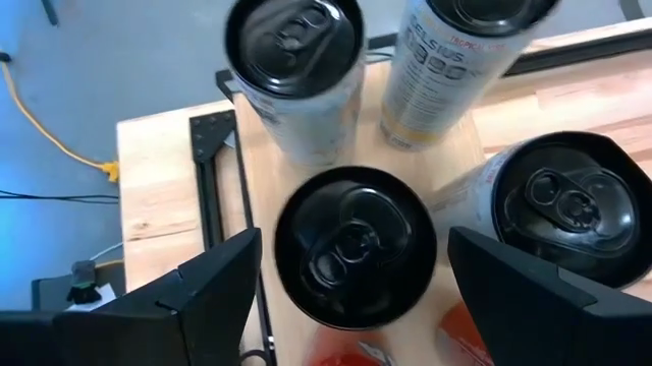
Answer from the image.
1. In this frame, does nudging the gripper right put more distance between it and the far-end can seen at [295, 42]? Return a boolean.
true
2. Toward the black-topped can seen at [357, 240], does the far-end can seen at [295, 42] need to move up or down in the image?
down
